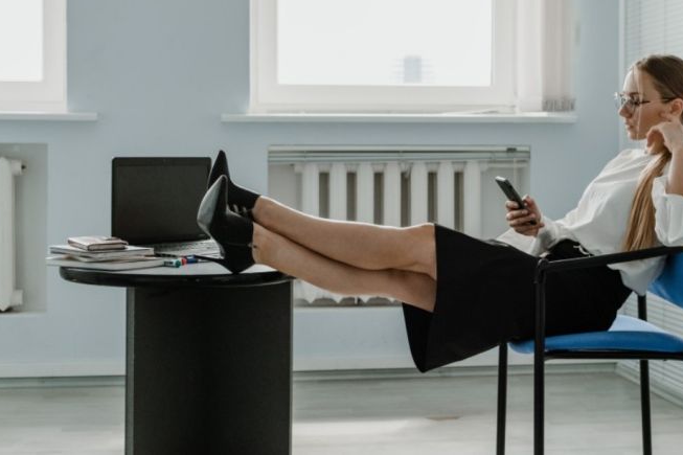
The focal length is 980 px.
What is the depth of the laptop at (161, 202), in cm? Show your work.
Opposite edges: (111, 186), (207, 186)
True span ≈ 24.0 cm
Apparent span = 207 - 111 = 96 px
Distance from the camera = focal length · true span / apparent span = 980 · 24.0 / 96 = 245.0 cm
